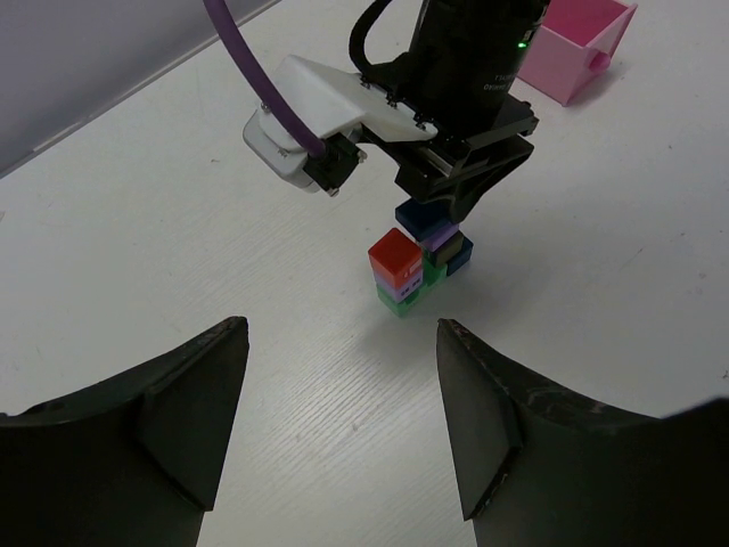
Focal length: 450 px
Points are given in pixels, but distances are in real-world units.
Going straight from the spot at pixel (x=524, y=475) to the spot at pixel (x=396, y=389) covers 318 millimeters.
The range from the camera to the spot at pixel (x=524, y=475) is 70 millimeters.
Measured from the camera, the closer of the spot at pixel (x=268, y=368) and the spot at pixel (x=165, y=500) is the spot at pixel (x=165, y=500).
The spot at pixel (x=134, y=155) is farther from the camera than the spot at pixel (x=165, y=373) by 432 millimeters.
From the viewpoint, the spot at pixel (x=396, y=389) is farther than the spot at pixel (x=90, y=481) by approximately 317 millimeters.
From the spot at pixel (x=268, y=368) to the spot at pixel (x=90, y=481) it is 345 millimeters.
